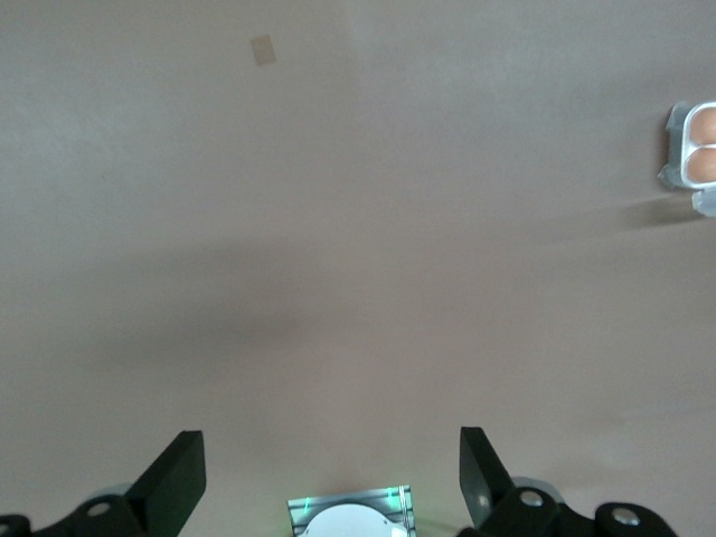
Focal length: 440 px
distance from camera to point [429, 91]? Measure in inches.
20.0 in
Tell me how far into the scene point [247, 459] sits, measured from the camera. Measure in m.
0.647 m
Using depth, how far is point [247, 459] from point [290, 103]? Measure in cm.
50.6 cm
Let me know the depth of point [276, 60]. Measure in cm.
49.5 cm
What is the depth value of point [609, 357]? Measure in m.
0.616 m
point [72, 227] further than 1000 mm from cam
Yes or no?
no
